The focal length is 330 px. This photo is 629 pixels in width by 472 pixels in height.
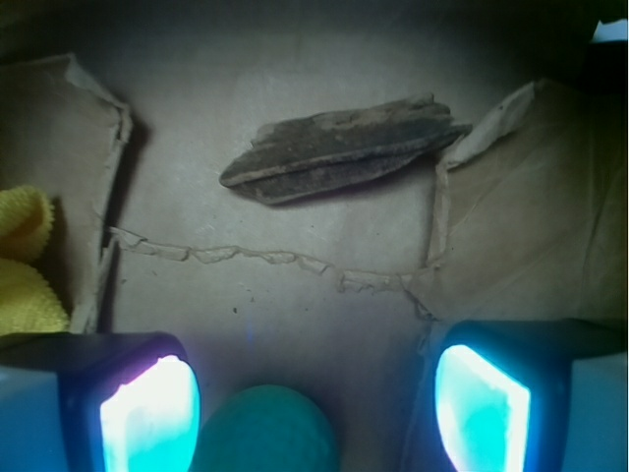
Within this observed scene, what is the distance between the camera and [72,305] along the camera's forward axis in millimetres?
99

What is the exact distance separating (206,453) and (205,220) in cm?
6.4

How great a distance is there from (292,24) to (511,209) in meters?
0.086

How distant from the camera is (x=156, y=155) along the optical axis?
0.102m

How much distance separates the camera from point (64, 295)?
10.0 centimetres

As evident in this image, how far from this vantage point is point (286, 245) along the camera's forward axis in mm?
102

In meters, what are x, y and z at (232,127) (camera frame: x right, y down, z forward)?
(-0.021, -0.036, 0.101)

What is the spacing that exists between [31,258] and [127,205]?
0.105 feet

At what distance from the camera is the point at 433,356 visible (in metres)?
0.098

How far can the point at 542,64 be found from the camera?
90 millimetres

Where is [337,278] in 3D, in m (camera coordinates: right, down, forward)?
(0.012, 0.012, 0.100)

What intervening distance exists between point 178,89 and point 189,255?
0.173 ft

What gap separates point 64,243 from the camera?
0.102 m

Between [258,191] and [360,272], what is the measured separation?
0.129 ft

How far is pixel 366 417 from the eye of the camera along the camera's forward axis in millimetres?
100

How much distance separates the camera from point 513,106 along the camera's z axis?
0.079m

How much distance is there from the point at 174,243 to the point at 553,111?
122mm

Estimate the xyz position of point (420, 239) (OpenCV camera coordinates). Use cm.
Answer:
(3.7, 0.0, 9.9)
